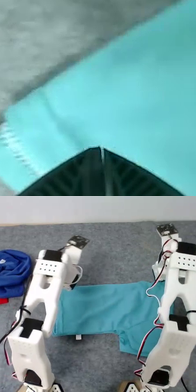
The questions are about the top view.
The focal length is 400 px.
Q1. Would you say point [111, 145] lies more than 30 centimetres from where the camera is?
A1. No.

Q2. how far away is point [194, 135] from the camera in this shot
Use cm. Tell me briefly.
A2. About 16.8 centimetres from the camera.

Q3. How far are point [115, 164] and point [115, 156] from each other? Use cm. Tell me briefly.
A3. Close to 0.4 centimetres.

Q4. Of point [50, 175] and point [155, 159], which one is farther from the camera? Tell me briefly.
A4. That would be point [155, 159].

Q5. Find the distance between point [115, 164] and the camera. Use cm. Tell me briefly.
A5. I'd say 12.4 centimetres.

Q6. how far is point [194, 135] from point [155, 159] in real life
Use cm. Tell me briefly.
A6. About 2.0 centimetres, straight-line.

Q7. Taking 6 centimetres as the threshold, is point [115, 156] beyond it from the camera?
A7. Yes.

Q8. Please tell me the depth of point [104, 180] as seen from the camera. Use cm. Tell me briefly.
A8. The depth is 12.3 centimetres.

